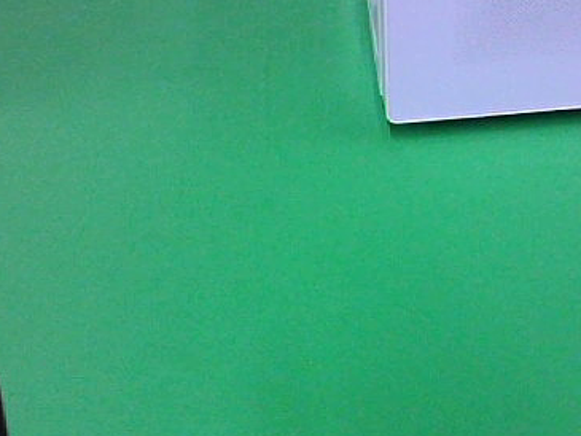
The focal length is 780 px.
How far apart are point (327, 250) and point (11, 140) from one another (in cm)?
27.6

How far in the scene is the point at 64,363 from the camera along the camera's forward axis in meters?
0.458

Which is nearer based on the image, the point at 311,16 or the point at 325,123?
the point at 325,123

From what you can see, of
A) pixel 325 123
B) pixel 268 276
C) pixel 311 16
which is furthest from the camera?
pixel 311 16

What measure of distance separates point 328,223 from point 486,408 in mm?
161

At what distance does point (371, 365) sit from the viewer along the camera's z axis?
0.430m

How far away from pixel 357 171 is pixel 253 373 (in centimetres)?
17.1

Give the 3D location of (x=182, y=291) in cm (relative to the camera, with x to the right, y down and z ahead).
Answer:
(-6.6, 4.5, 48.5)

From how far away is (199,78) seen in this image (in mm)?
640

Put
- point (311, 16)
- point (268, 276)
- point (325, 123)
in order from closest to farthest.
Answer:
point (268, 276), point (325, 123), point (311, 16)

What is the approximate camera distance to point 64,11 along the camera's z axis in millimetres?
740

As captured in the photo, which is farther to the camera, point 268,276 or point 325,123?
point 325,123

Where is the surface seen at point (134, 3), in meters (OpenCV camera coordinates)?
(-0.144, -0.198, 0.737)

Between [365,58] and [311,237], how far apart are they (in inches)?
7.76

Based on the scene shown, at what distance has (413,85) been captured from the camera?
0.527 metres

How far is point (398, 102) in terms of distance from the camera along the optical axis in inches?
21.17

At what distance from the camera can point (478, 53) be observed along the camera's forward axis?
0.511 meters

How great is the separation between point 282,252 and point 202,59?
23.3cm

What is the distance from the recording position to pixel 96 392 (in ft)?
1.452

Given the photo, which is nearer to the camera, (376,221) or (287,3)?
(376,221)

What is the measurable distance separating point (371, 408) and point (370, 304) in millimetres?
68

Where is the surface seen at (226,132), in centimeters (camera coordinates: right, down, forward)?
(-4.7, -6.3, 58.7)

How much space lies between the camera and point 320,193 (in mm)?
529
